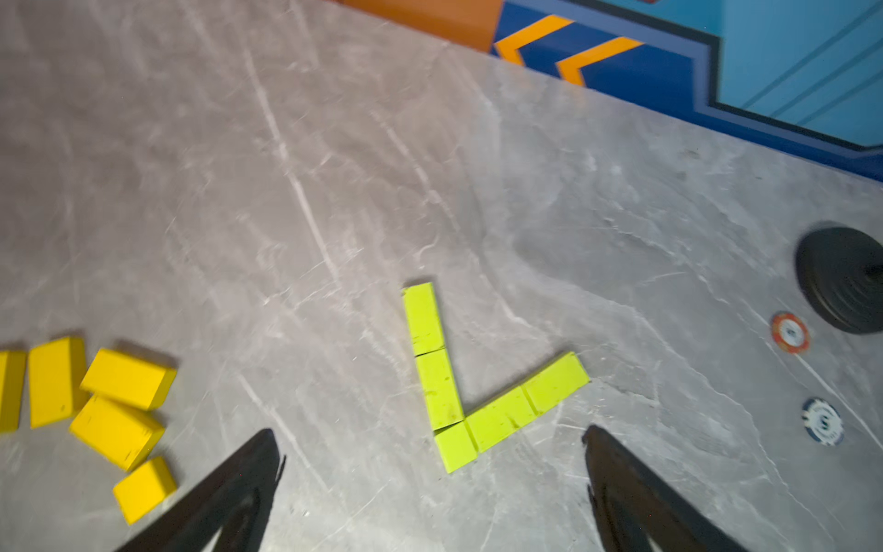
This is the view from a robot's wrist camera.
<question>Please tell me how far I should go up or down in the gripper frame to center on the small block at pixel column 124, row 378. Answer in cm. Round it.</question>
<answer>down by 11 centimetres</answer>
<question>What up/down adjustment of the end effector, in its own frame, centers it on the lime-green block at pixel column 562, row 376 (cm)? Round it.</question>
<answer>down by 13 centimetres</answer>
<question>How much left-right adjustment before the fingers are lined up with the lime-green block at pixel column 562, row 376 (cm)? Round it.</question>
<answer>right by 12 centimetres</answer>
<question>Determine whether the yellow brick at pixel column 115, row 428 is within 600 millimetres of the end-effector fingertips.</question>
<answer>yes</answer>
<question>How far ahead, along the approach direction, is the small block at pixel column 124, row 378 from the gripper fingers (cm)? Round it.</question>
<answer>roughly 13 centimetres</answer>
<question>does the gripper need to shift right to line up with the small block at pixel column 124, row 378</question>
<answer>no</answer>
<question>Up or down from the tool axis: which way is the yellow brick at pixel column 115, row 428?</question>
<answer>down</answer>
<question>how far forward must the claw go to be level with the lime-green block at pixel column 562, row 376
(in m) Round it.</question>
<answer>roughly 0.16 metres</answer>
